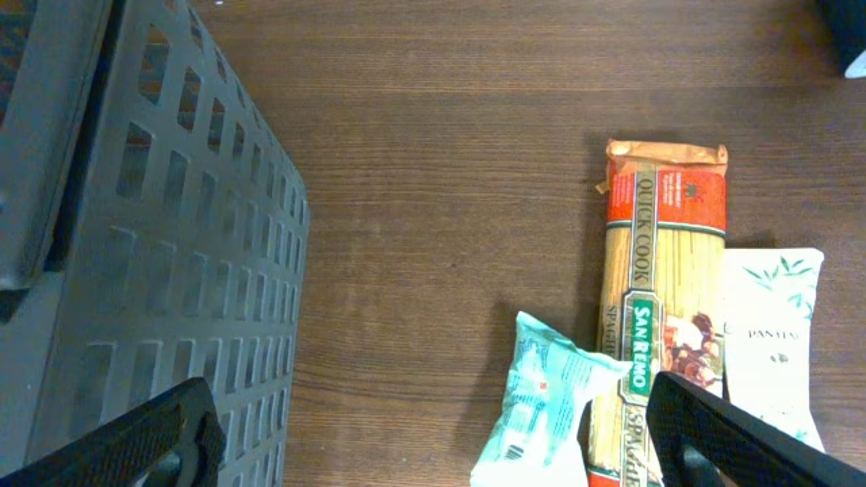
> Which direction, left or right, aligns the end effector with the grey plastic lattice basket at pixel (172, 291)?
Left, judging by the image.
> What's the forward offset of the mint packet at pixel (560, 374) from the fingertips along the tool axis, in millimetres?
Something like 165 mm.
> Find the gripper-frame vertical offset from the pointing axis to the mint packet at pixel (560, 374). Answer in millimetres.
Go 144 mm down.
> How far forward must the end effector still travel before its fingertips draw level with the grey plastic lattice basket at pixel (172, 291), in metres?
Around 0.072 m forward.
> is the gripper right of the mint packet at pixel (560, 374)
no
